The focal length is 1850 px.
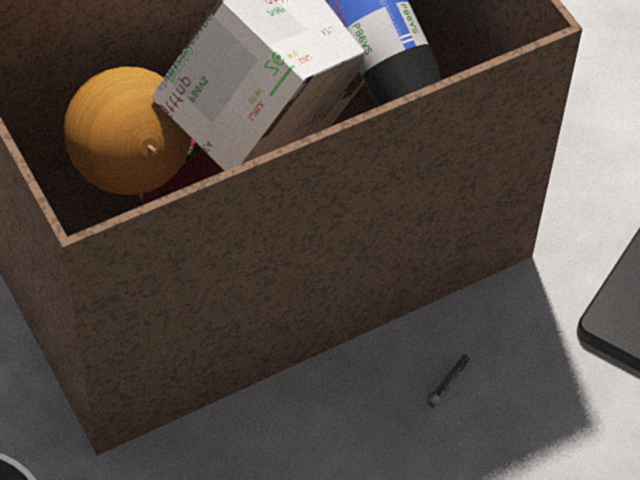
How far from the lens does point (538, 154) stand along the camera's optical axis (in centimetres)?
106.1

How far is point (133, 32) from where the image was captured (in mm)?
1115

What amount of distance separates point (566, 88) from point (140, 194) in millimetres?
274

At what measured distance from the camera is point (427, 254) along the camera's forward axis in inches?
42.82

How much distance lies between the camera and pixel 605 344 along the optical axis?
1.114m

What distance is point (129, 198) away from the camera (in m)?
1.174

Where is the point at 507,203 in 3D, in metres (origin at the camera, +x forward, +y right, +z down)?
(1.088, 0.111, -0.022)

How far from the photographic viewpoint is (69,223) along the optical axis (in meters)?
1.162

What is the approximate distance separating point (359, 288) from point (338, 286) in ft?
0.063

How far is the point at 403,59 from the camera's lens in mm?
1043

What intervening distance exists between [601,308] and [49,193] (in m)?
0.354

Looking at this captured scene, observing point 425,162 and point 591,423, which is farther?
point 591,423

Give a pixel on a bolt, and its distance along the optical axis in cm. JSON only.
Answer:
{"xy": [447, 382], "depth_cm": 110.1}

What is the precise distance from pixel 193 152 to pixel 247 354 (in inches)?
4.94

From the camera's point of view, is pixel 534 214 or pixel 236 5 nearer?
pixel 236 5

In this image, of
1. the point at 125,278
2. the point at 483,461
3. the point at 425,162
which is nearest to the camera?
the point at 125,278

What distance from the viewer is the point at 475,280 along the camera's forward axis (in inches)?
45.12

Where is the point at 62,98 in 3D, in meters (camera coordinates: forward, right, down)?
(1.130, -0.158, -0.087)
